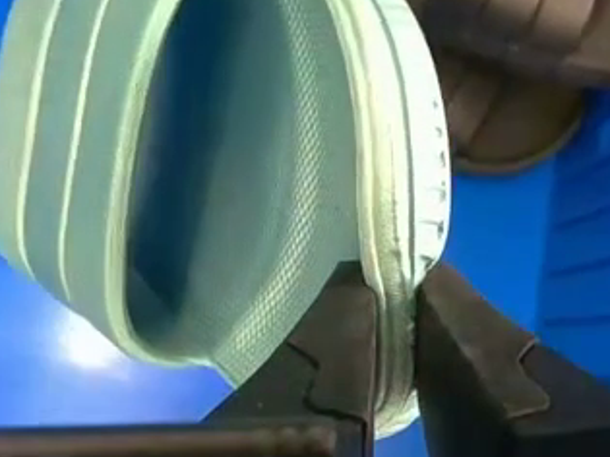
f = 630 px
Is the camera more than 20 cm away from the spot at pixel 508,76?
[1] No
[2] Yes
[2] Yes
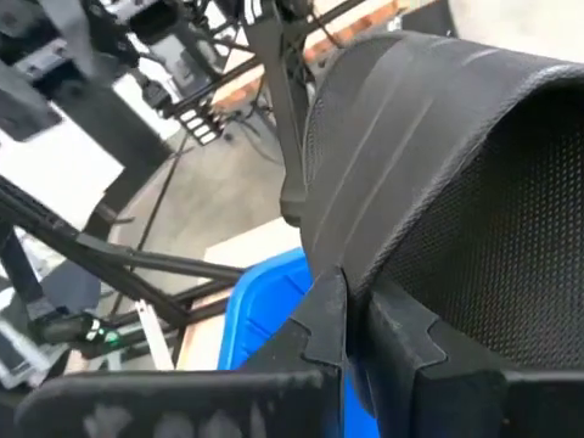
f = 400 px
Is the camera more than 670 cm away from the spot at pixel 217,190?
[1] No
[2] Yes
[1] No
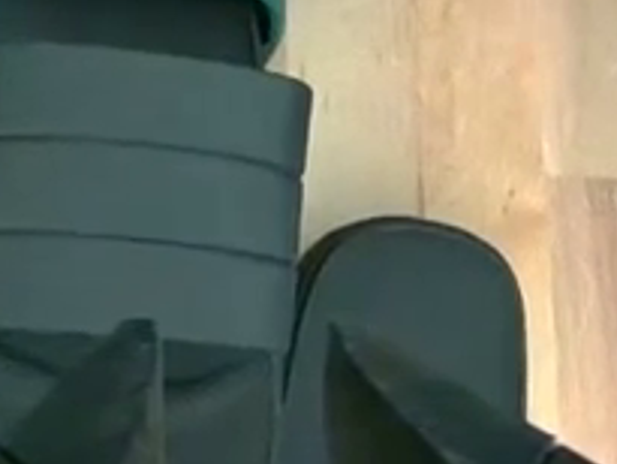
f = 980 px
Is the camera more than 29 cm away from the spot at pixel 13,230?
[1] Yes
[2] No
[2] No
